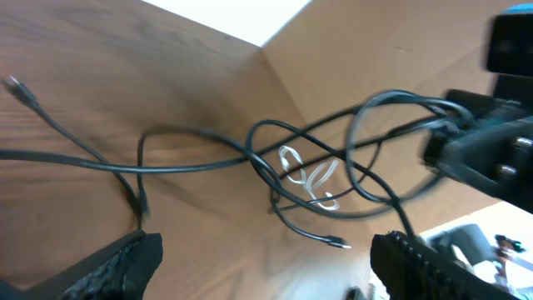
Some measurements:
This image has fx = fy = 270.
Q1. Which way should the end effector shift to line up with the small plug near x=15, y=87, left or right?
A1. Left

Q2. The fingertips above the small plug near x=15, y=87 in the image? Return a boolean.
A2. False

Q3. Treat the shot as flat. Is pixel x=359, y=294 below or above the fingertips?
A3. Below

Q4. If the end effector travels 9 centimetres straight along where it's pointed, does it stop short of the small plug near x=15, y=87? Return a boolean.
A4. True

